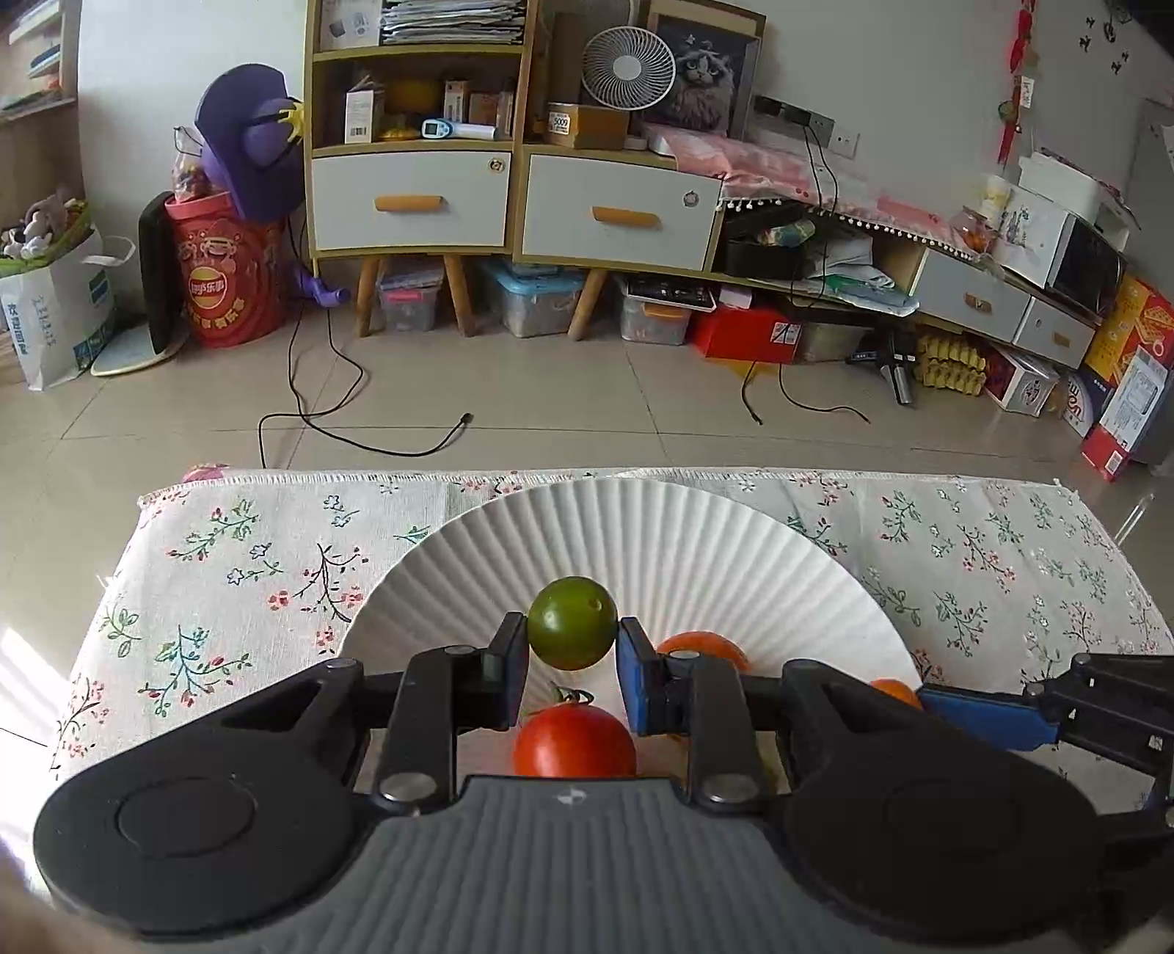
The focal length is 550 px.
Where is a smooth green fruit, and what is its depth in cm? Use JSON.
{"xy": [573, 622], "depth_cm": 14.2}
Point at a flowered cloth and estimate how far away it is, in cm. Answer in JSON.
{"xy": [221, 558], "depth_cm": 22.7}
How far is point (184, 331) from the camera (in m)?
0.96
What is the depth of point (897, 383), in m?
1.12
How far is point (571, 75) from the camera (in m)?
0.80
